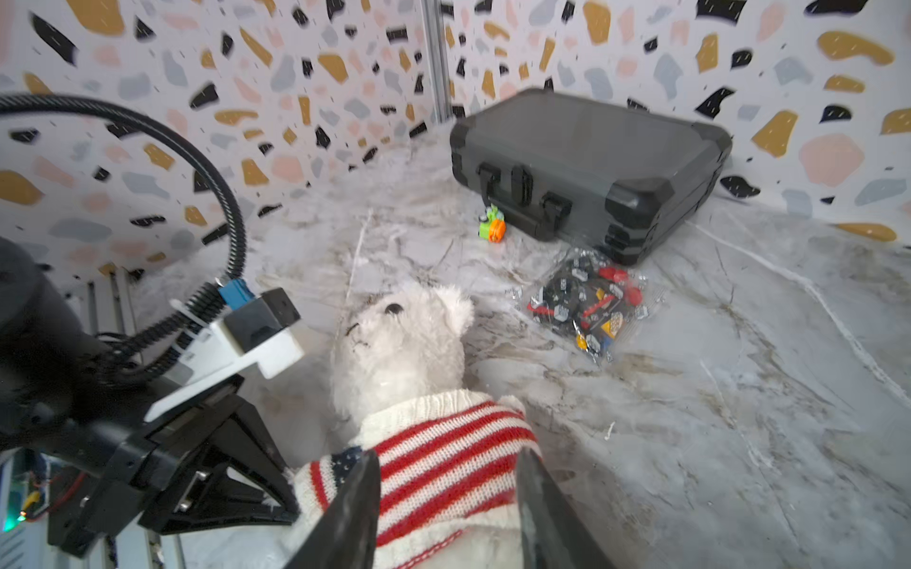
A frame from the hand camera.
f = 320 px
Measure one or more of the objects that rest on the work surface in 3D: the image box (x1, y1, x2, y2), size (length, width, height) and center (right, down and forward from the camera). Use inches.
1. plastic bag of parts: [521, 248, 662, 363]; [4.8, 3.7, 1.7]; [5.8, 0.6, 13.7] in

